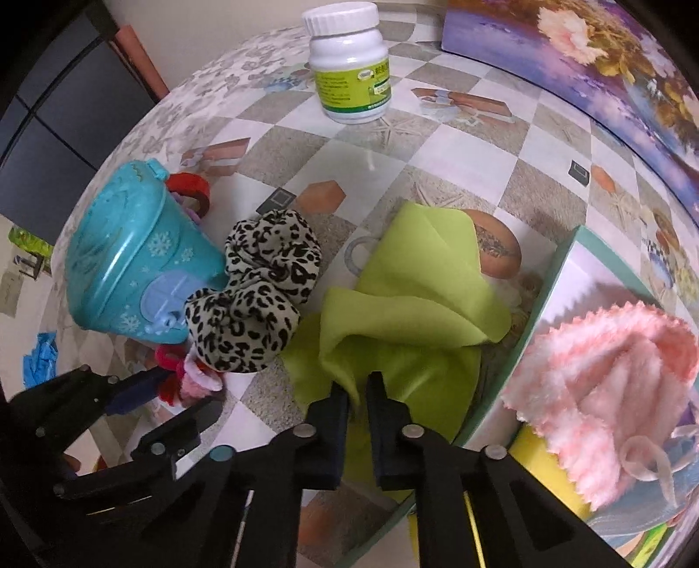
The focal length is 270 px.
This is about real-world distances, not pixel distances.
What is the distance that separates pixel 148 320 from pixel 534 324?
18.9 cm

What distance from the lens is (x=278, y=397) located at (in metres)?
0.135

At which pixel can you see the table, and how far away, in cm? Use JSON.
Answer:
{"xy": [459, 144], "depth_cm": 16.1}

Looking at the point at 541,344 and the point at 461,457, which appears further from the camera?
the point at 541,344

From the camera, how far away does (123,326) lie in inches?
3.80

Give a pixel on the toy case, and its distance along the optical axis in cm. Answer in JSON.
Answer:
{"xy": [131, 258], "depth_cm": 8.0}

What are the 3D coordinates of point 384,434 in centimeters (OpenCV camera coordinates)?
(1.0, 4.1, 8.0)

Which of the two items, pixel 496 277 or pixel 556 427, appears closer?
pixel 556 427

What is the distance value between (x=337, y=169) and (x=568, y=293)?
17.0cm

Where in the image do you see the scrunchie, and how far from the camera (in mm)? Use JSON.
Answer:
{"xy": [258, 297], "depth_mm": 110}

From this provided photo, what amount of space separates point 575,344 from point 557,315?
0.068ft

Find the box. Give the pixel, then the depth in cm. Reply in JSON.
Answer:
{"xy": [551, 280], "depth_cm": 10.5}

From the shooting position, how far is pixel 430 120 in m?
0.172

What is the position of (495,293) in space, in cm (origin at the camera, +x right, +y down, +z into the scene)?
(7.6, -0.7, 13.0)

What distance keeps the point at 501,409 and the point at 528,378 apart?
0.022 m

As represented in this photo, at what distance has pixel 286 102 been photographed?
207 mm

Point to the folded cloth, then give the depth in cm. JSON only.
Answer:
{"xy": [415, 306], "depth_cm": 10.9}

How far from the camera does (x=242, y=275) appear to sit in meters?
0.134

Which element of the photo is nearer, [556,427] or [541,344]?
[556,427]

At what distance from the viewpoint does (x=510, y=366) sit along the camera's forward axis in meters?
0.105

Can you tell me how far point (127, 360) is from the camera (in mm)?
157

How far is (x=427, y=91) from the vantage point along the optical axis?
185 mm

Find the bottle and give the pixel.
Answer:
(350,66)
